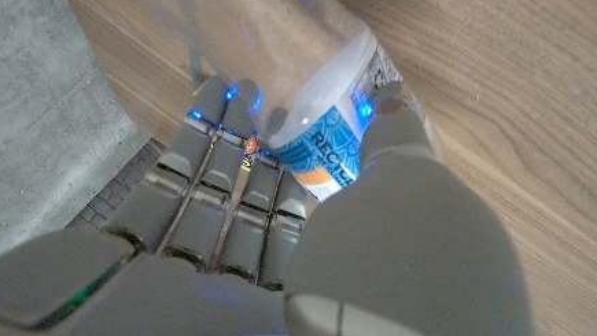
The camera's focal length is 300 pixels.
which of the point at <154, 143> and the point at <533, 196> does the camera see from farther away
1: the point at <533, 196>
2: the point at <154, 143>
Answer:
2: the point at <154, 143>
